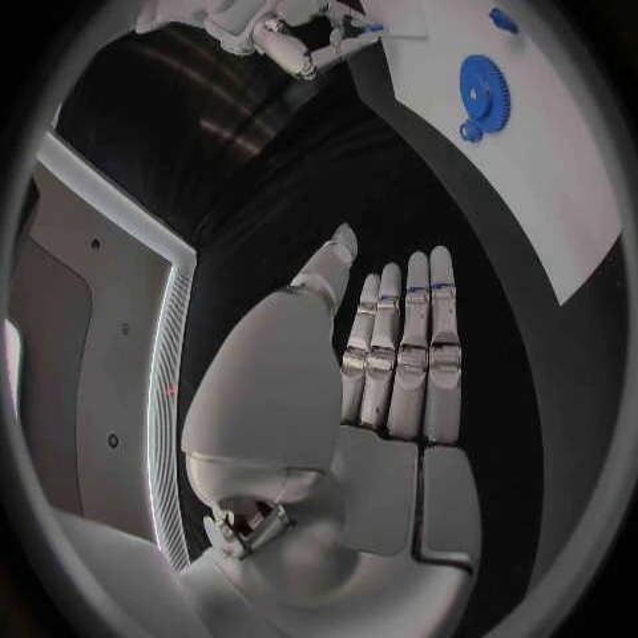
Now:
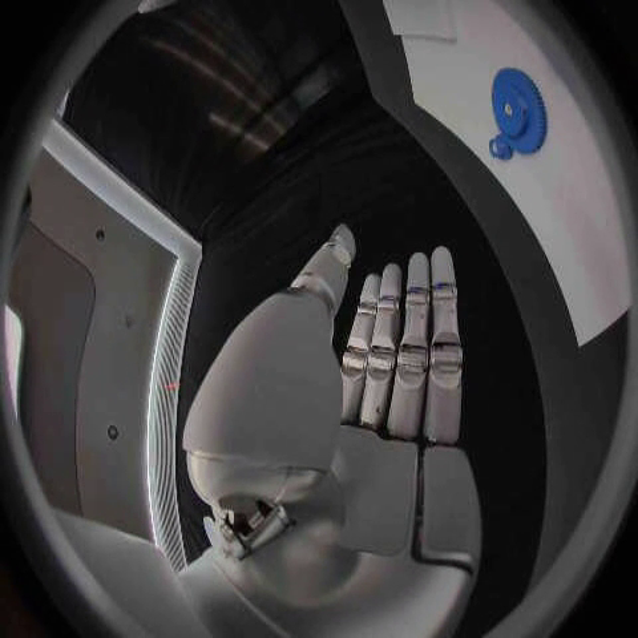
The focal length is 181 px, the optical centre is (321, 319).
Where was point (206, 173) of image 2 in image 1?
[199, 178]
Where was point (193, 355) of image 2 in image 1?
[190, 359]
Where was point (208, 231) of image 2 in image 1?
[201, 237]
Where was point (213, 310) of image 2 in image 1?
[209, 314]
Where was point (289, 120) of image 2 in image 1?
[278, 122]
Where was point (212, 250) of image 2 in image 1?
[206, 255]
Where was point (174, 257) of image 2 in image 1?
[169, 263]
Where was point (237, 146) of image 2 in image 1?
[228, 151]
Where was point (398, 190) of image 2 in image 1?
[387, 187]
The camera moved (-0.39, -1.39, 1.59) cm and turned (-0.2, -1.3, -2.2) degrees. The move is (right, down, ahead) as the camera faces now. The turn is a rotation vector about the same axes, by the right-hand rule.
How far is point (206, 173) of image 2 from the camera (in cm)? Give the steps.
Match in image 1: (199, 178)
Lens distortion: too large to triangulate
Depth by eye ≈ 100.6 cm
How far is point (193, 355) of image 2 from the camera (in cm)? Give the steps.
Match in image 1: (190, 359)
Lens distortion: too large to triangulate
Depth by eye ≈ 116.0 cm
